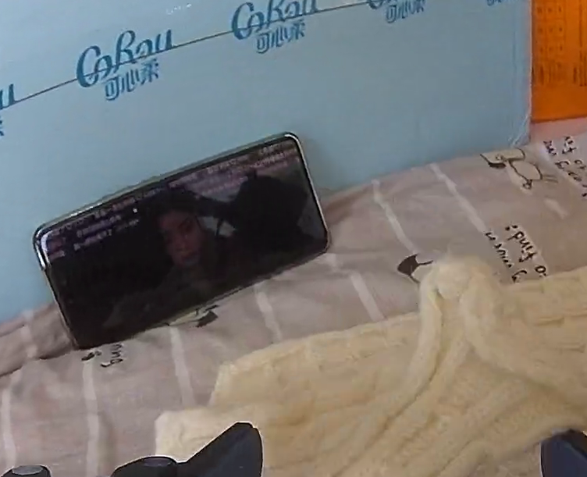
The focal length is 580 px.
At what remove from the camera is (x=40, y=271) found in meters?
0.303

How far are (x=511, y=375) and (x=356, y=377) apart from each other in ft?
0.192

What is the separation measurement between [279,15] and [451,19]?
12.5 centimetres

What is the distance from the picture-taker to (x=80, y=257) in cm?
29.7

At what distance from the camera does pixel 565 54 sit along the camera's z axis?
18.21 inches

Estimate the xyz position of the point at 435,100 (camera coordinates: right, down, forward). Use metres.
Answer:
(0.094, -0.096, 0.383)

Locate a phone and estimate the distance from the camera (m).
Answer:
[184,238], 0.315 m

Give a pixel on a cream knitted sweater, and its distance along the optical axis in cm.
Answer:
[481,418], 18.4 cm

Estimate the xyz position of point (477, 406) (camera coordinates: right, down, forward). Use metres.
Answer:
(0.063, 0.058, 0.190)

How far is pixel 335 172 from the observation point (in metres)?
0.367

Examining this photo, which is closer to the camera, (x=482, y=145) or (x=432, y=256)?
(x=432, y=256)

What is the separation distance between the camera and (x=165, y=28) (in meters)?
0.288

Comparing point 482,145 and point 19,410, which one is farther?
point 482,145

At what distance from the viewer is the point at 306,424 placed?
0.200 metres

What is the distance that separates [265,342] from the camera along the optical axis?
256mm

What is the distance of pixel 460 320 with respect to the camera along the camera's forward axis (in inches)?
9.04

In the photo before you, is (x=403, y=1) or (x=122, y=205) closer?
(x=122, y=205)

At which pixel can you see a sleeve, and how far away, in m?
(457, 324), 0.228 m

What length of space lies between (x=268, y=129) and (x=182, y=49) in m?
0.071
